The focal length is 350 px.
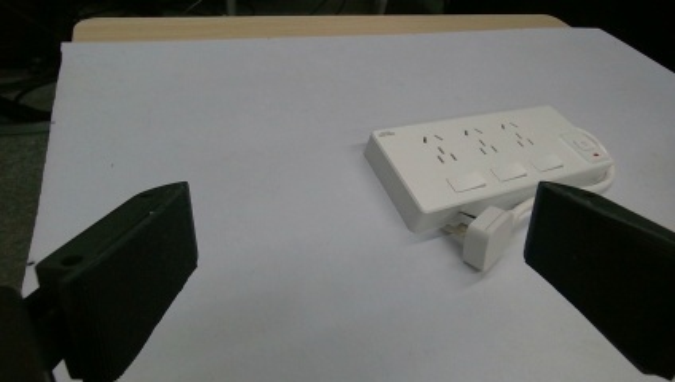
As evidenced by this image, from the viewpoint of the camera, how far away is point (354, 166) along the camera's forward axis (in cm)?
29.1

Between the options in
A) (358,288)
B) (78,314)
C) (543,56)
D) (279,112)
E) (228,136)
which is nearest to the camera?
(78,314)

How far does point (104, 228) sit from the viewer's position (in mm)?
68

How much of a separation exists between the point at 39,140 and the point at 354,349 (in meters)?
1.334

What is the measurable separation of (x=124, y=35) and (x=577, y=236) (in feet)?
1.523

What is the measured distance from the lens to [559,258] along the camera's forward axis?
0.084m

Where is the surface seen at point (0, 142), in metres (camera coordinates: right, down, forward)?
(-1.039, -0.151, 1.060)

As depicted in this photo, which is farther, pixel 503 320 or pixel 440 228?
pixel 440 228

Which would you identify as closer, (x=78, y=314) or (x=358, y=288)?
(x=78, y=314)

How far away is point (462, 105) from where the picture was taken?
372 millimetres

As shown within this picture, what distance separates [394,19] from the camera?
1.720ft

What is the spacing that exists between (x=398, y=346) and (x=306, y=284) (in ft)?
0.218

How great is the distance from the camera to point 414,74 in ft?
1.309

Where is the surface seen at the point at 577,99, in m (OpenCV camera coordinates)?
(0.297, -0.114, 0.425)

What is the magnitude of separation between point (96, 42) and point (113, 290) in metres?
0.383

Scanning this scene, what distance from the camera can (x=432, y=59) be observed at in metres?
0.427

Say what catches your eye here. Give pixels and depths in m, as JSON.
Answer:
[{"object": "strip", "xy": [484, 159], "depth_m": 0.281}]

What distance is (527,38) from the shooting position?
516 millimetres
